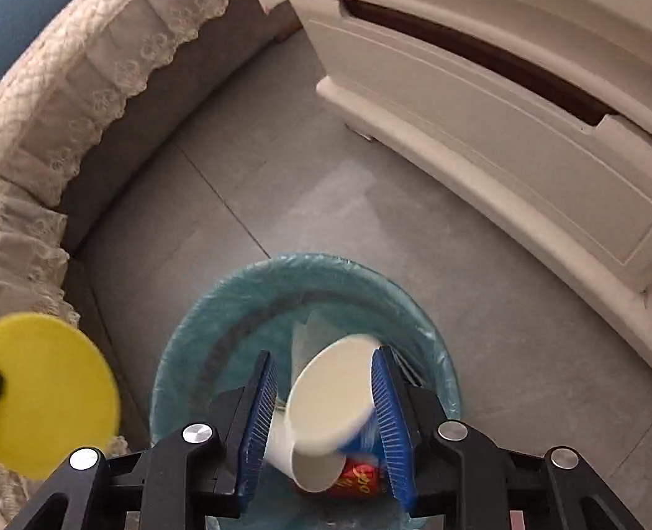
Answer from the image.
Find the depth of point <169, 89>. Roughly is fine. Answer: The camera is 73 cm from point <169, 89>.
Report the depth value at point <602, 362>. Roughly is fine. Answer: About 40 cm.
depth of point <119, 46>
Roughly is fine. Answer: Around 54 cm.
Estimate the depth separation of point <214, 359> relative to point <399, 481>. Roughly is fine. Answer: 26 cm more distance.
Distance from camera: which is greater, point <95, 370> or point <359, 309>? Answer: That's point <359, 309>.
